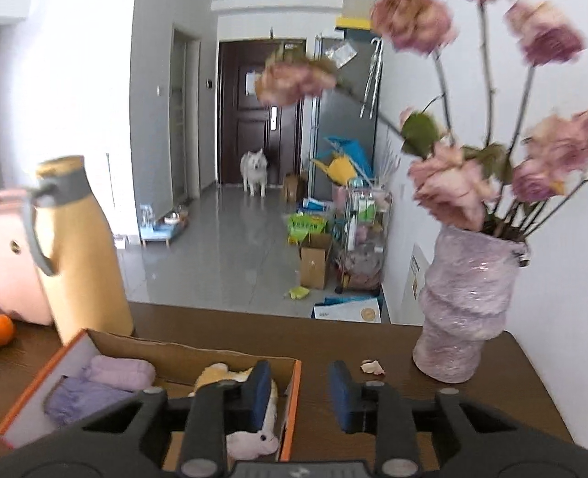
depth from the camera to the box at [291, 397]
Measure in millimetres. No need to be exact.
~339 mm

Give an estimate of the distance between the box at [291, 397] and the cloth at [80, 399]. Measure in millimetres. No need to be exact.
~271 mm

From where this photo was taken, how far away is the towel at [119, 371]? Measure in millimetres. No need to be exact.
~386 mm

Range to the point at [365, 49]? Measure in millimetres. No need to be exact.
~2504 mm

